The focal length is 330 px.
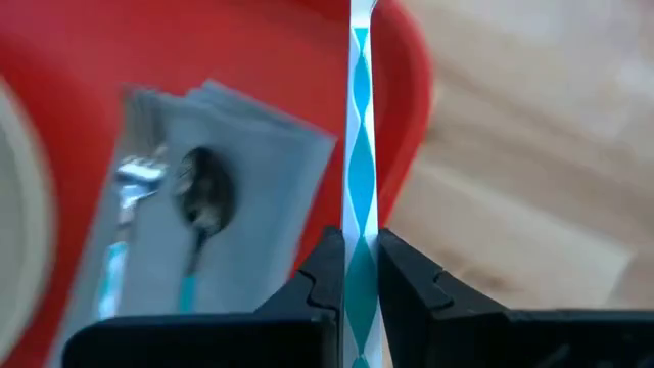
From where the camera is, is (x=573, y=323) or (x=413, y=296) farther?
(x=413, y=296)

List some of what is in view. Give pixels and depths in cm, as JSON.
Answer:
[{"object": "knife", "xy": [362, 164], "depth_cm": 11.0}]

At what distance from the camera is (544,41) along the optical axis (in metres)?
0.193

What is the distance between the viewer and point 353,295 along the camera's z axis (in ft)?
0.304

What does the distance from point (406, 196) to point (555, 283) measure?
0.348 feet

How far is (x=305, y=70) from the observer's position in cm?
19.6

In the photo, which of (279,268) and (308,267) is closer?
(308,267)

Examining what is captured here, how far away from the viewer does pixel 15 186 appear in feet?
0.626

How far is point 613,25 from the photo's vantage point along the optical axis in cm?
19.2

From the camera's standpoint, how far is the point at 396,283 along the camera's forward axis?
0.076m

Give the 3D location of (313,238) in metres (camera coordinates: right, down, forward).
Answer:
(-0.011, 0.031, 0.195)

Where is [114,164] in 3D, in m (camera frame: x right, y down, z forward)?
(-0.132, -0.013, 0.200)

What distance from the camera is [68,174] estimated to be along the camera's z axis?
0.203 metres

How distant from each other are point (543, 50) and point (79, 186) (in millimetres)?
292

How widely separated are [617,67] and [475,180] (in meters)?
0.105

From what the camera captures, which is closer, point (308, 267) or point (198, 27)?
point (308, 267)

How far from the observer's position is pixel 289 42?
19.5 cm

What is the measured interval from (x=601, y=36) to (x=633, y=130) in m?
0.059
